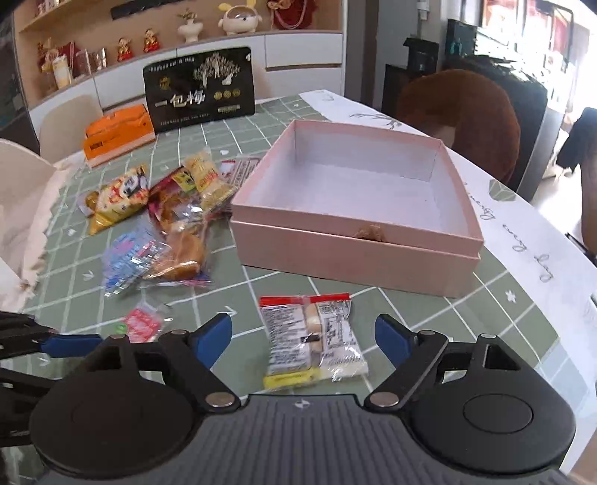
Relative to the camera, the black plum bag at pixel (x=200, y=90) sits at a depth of 49 cm.
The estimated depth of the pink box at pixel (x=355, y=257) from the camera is 22 cm.
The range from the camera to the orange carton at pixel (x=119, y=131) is 42 cm.
